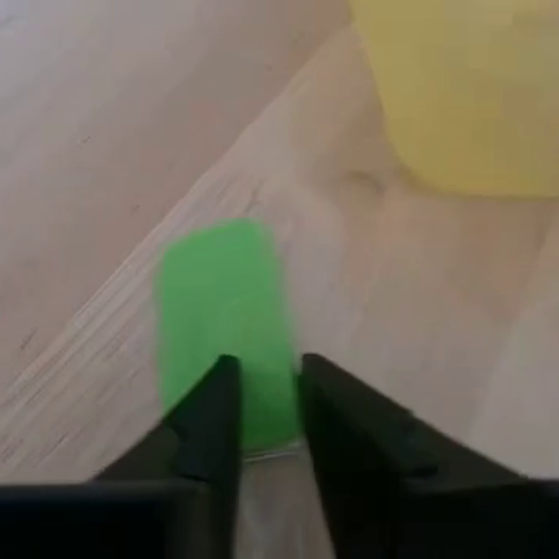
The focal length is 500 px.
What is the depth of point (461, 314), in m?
0.11
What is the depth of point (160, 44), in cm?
15.3
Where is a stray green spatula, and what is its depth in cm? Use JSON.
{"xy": [219, 281], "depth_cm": 11.2}
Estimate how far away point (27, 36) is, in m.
0.15
